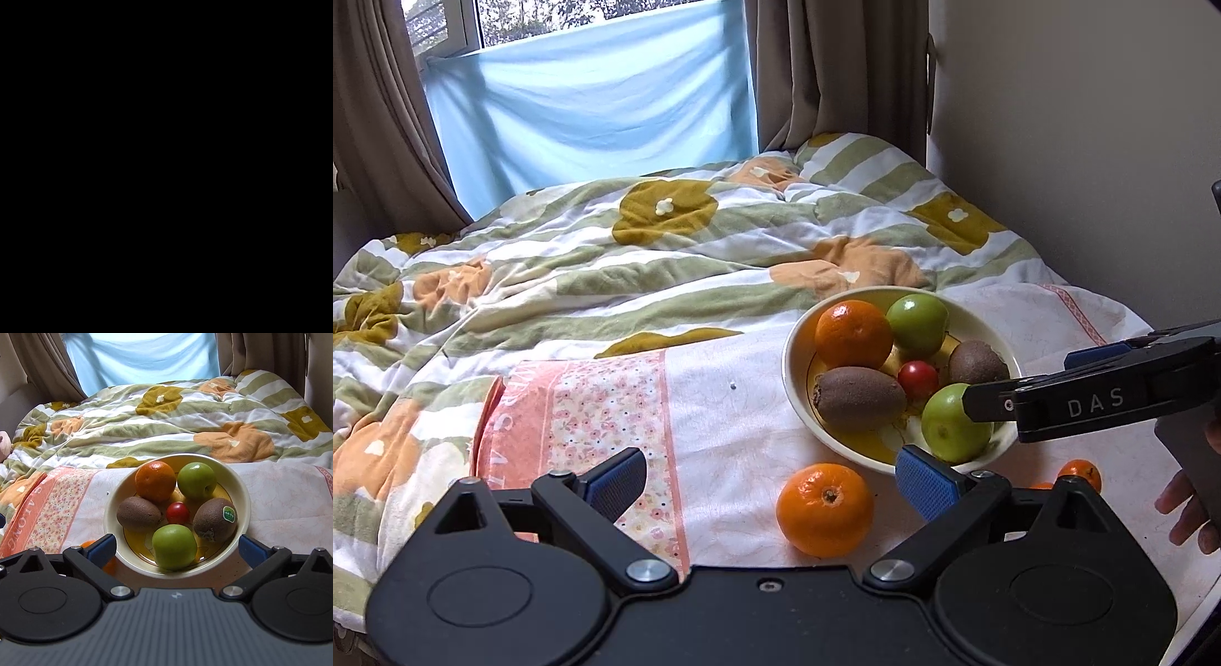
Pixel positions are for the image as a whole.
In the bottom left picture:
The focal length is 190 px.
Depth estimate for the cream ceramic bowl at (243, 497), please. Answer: 23.8 centimeters
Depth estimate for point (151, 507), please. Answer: 25.1 centimeters
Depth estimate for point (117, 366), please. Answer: 121.4 centimeters
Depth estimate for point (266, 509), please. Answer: 25.4 centimeters
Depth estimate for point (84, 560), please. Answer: 7.9 centimeters
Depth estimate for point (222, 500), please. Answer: 23.1 centimeters
